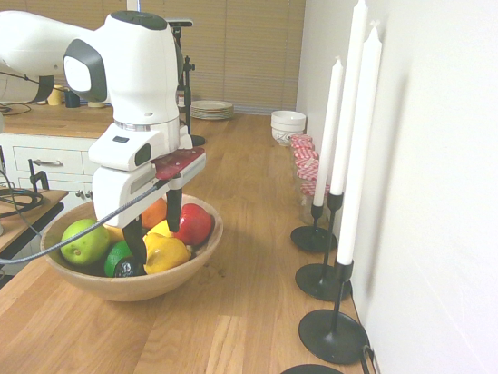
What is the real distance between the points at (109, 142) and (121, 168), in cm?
4.4
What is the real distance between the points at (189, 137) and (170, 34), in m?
0.178
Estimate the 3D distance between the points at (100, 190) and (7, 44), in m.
0.340
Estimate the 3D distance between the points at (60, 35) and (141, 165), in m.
0.324
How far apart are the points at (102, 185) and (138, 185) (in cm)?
5.0
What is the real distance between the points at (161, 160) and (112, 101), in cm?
9.9
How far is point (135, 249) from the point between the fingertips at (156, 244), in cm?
5.9
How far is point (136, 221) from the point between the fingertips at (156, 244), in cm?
9.7
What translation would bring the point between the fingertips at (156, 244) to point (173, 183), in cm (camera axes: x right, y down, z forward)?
3.2, -10.0, -2.0
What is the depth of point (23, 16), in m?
0.594
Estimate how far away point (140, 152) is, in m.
0.440
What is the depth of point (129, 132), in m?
0.455
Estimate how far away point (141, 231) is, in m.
0.510
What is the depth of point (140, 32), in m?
0.412
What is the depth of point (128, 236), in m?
0.510
